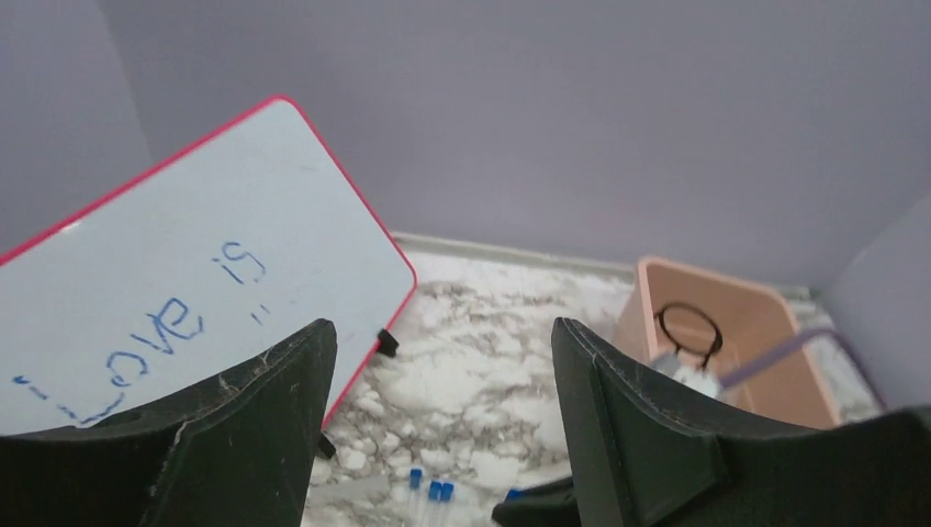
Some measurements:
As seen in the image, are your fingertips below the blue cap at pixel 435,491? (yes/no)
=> no
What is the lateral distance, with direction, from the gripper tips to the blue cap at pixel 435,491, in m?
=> 0.029 left
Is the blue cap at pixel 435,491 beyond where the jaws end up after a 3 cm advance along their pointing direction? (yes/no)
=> yes
